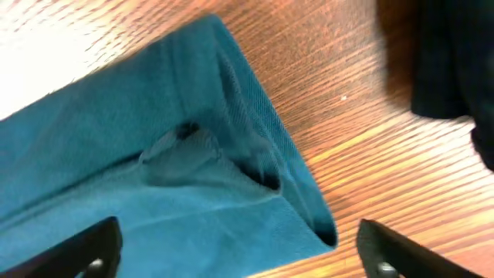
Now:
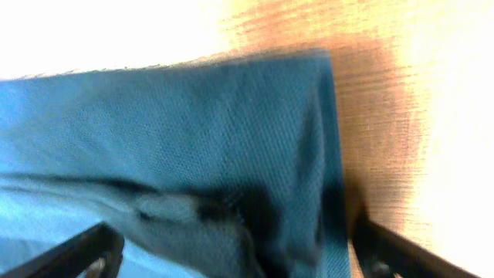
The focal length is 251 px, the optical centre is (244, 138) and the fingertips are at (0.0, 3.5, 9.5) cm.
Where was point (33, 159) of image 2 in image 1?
[39, 183]
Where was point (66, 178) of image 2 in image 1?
[74, 184]
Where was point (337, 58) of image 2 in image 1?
[222, 11]
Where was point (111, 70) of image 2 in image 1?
[62, 87]
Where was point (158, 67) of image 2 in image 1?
[100, 68]
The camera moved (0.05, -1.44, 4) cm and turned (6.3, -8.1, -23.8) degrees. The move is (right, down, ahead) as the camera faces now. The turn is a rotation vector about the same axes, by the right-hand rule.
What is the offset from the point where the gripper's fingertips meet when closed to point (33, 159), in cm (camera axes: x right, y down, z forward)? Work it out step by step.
Same point in image 1: (39, 183)
Lens distortion: small
Corrected for the turn = (39, 183) rotated by (-6.3, 8.1, 23.8) degrees = (85, 133)
Parallax in x = 85 − 33 = 52 px
Pixels from centre = 85 − 244 = -159 px
Depth = (focal length × move right − pixels from centre × move ahead) ÷ parallax = (251 × 0.05 − (-159) × 4) ÷ 52 = (12.55 − (-636)) ÷ 52 = 648.55 ÷ 52 = 12.5 cm
Right of the camera = (x − centre x) × depth ÷ focal length = (33 − 244) × 12.5 ÷ 251 = -10.5 cm
Down from the camera = (y − centre y) × depth ÷ focal length = (159 − 138) × 12.5 ÷ 251 = 1.0 cm
From the fingertips = (right, down, depth) − fingertips = (-10.5, 1.0, 12.5) − (0.0, 3.5, 9.5) = (-10.5, -2.5, 3.0) cm
Is that point where the fingertips would close? no
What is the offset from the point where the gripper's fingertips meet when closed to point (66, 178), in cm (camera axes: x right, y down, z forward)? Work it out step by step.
Same point in image 1: (74, 184)
Lens distortion: small
Corrected for the turn = (74, 184) rotated by (-6.3, 8.1, 23.8) degrees = (110, 146)
Parallax in x = 110 − 66 = 44 px
Pixels from centre = 110 − 244 = -134 px
Depth = (focal length × move right − pixels from centre × move ahead) ÷ parallax = (251 × 0.05 − (-134) × 4) ÷ 44 = (12.55 − (-536)) ÷ 44 = 548.55 ÷ 44 = 12.5 cm
Right of the camera = (x − centre x) × depth ÷ focal length = (66 − 244) × 12.5 ÷ 251 = -8.9 cm
Down from the camera = (y − centre y) × depth ÷ focal length = (178 − 138) × 12.5 ÷ 251 = 2.0 cm
From the fingertips = (right, down, depth) − fingertips = (-8.9, 2.0, 12.5) − (0.0, 3.5, 9.5) = (-8.9, -1.5, 3.0) cm
Is that point where the fingertips would close? no
